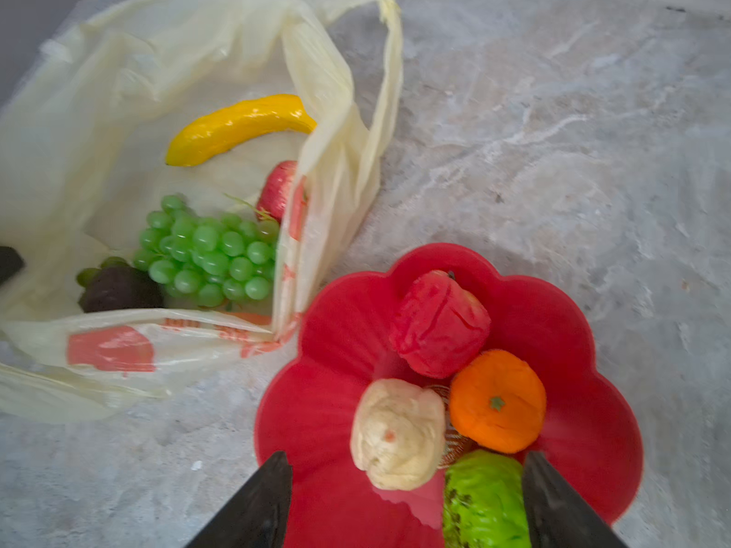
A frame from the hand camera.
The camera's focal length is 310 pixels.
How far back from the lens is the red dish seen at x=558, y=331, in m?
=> 0.235 m
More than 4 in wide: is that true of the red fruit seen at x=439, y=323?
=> no
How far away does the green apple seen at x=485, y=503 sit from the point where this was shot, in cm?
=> 18.0 cm
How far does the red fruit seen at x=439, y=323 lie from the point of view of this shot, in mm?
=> 210 mm
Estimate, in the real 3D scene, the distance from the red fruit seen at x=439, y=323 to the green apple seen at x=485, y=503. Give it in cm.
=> 10.1 cm
